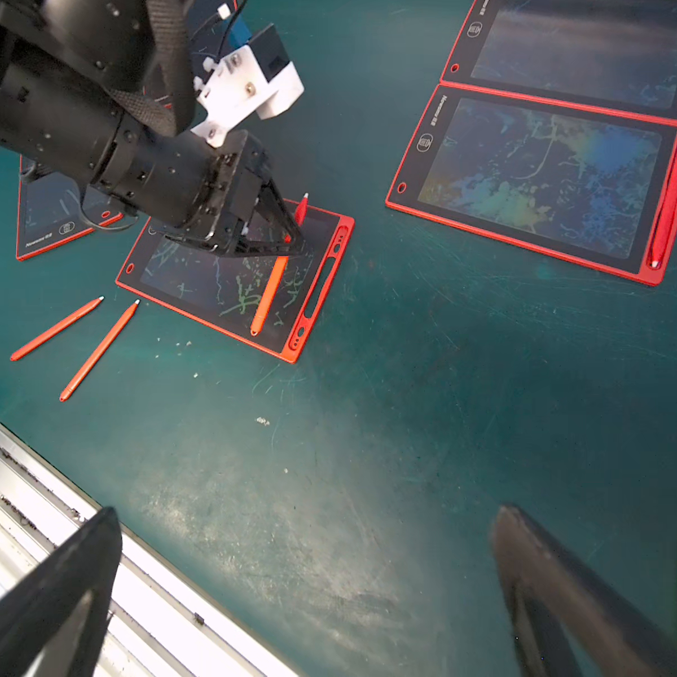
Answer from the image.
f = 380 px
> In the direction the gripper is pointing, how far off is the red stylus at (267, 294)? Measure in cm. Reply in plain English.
The forward distance from the fingertips along the gripper's pointing direction to the red stylus at (267, 294) is 27.7 cm.
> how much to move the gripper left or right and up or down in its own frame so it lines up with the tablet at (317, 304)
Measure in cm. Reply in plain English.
In the gripper's frame, pointing the fingers straight at the tablet at (317, 304) calls for a shift of 1.2 cm to the right and 5.7 cm down.
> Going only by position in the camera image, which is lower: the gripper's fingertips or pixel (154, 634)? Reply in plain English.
In the camera image, pixel (154, 634) appears lower than the gripper's fingertips.
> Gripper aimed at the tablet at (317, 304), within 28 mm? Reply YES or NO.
NO.
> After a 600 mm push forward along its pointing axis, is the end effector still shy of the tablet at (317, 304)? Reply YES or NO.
NO.
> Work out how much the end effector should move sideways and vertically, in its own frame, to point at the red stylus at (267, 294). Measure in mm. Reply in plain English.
To center the red stylus at (267, 294) on the tool axis, the gripper moves 36 mm to the left and 56 mm down.
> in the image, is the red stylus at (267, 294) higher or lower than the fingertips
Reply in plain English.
The red stylus at (267, 294) is higher in the image.
